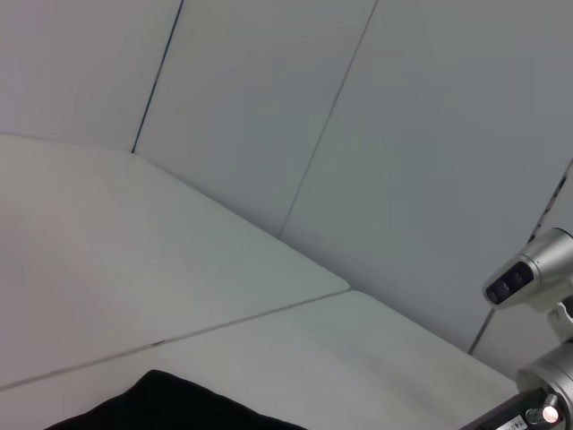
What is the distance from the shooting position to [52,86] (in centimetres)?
96.6

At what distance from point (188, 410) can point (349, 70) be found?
684 mm

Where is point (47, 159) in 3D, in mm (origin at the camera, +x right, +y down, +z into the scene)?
(-384, -99, 910)

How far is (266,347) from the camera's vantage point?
0.600 metres

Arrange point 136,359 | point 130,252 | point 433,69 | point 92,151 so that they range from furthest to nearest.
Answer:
1. point 92,151
2. point 433,69
3. point 130,252
4. point 136,359

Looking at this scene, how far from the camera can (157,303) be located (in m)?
0.595

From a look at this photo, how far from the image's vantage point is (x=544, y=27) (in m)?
0.798

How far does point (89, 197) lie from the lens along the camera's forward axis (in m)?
0.818

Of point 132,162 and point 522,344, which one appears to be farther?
point 132,162

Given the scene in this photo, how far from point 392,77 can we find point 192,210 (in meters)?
0.410

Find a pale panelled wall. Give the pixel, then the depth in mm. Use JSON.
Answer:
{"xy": [376, 134], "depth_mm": 927}

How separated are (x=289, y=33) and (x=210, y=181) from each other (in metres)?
0.321

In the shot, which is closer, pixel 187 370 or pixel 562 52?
pixel 187 370

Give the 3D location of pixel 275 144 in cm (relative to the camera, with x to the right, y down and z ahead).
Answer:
(-1.0, -13.9, 102.1)

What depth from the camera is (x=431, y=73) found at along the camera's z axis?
2.884 ft

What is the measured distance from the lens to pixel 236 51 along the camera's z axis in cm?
104.7

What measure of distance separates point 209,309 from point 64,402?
24.4 centimetres

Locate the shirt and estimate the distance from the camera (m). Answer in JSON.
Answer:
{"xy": [171, 404], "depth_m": 0.429}

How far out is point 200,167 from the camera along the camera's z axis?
1105 millimetres
